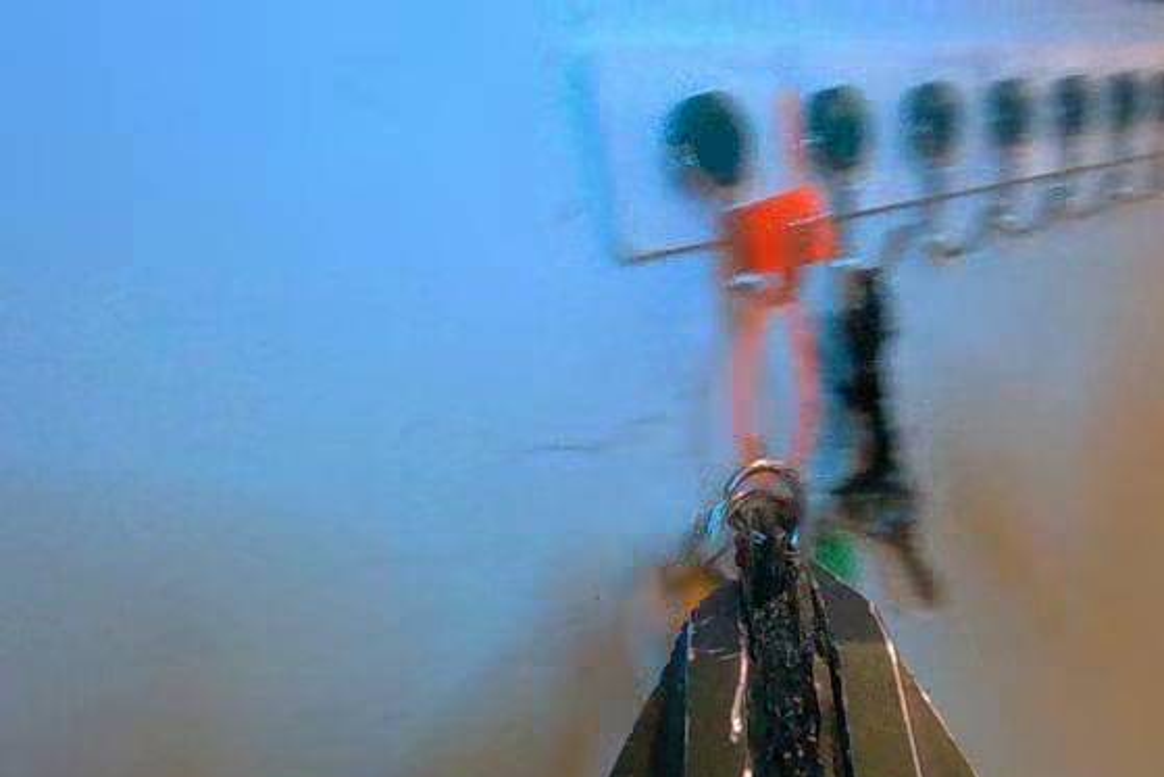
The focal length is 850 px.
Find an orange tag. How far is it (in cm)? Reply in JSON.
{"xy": [779, 234], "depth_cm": 16.3}
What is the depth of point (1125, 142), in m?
0.257
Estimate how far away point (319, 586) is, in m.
0.113
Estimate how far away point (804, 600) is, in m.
0.091
